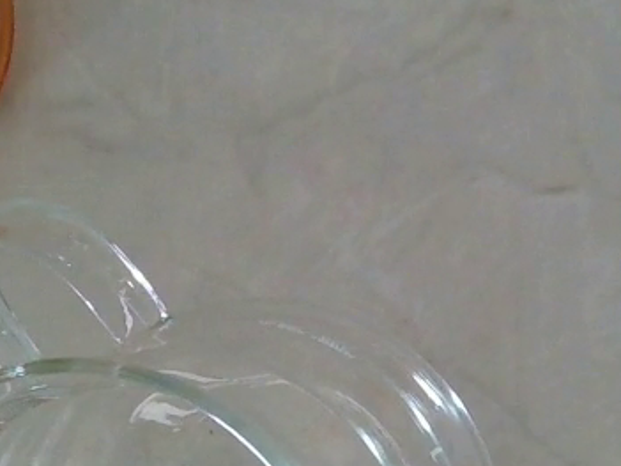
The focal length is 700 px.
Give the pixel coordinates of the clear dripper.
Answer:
(121, 456)

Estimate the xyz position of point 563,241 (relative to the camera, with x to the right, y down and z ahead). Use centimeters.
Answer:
(7.3, 0.3, 19.7)

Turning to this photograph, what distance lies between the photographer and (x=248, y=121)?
0.217 m

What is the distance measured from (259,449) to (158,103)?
0.363 ft

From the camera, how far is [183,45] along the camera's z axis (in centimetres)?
22.4

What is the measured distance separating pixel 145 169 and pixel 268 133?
40 millimetres

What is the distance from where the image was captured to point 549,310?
195 mm

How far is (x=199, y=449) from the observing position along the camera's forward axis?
0.206 metres

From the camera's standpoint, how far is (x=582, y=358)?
0.192 metres

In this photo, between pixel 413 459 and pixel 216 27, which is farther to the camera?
pixel 216 27

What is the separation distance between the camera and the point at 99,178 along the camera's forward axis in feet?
0.734

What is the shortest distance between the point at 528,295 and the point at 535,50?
71mm

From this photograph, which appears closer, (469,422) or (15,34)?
(469,422)

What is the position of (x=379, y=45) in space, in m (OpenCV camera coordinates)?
(0.021, -0.056, 0.213)

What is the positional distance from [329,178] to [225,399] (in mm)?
73

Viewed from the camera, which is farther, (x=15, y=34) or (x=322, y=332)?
(x=15, y=34)

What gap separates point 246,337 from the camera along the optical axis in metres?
0.209

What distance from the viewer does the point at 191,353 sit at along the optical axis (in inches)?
8.30
